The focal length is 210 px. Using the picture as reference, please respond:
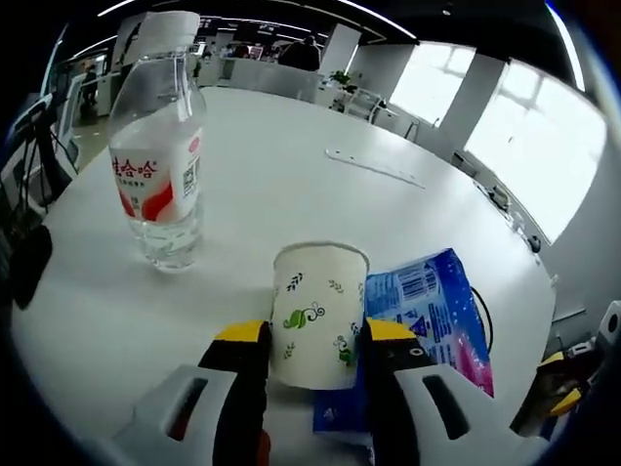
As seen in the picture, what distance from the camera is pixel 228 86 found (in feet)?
2.356

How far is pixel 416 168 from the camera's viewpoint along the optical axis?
0.577m

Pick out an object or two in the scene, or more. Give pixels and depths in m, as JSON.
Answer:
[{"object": "paper cup", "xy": [318, 314], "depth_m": 0.094}, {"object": "white desk", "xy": [290, 175], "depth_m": 0.292}]

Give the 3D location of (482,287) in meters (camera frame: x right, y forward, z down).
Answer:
(0.303, 0.259, 0.097)

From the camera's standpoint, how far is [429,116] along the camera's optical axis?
257.5 cm

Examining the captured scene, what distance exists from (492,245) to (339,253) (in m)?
0.590

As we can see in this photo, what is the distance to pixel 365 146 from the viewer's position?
0.538 metres

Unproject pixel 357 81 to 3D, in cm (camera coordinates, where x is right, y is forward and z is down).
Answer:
(128.3, 447.8, -419.6)

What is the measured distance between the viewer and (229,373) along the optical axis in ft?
0.201

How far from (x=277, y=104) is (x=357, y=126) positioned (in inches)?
12.76

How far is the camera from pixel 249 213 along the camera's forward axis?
0.696 ft

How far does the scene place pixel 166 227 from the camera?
3.96 inches

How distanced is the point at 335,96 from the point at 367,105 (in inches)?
20.47

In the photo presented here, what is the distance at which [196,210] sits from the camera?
0.120m

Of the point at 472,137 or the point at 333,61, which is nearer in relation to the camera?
the point at 472,137

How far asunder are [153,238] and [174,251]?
0.062ft

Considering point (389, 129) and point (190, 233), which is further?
point (389, 129)

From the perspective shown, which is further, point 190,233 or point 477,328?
point 190,233
